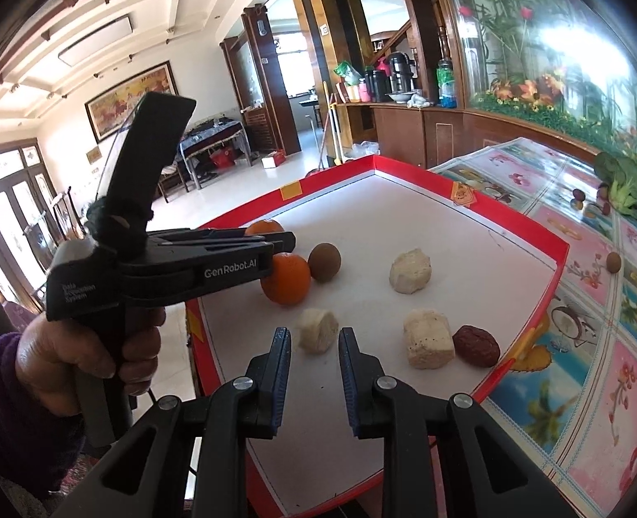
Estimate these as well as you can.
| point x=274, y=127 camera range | 319cm. |
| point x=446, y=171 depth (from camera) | 31cm. |
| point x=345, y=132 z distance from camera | 191cm. |
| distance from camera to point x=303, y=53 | 350cm. |
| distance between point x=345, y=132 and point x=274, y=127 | 172cm. |
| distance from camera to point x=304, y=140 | 372cm. |
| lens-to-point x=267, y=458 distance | 9cm. |
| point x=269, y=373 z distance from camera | 8cm. |
